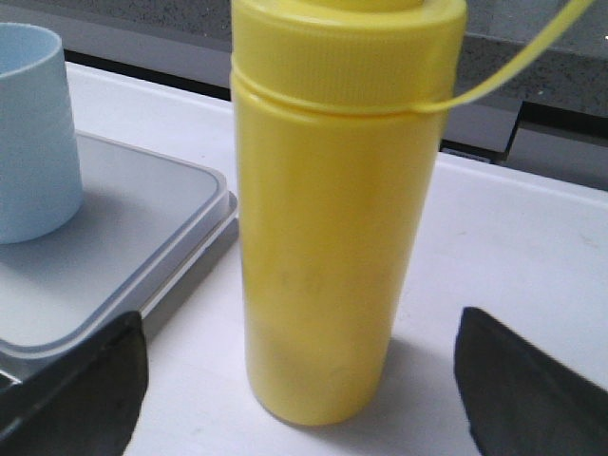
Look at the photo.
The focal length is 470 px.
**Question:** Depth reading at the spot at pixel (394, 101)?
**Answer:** roughly 0.111 metres

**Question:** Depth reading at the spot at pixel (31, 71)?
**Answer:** roughly 0.181 metres

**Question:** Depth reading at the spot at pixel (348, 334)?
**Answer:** roughly 0.164 metres

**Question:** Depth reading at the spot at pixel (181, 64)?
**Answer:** roughly 0.455 metres

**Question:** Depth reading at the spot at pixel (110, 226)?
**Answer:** roughly 0.239 metres

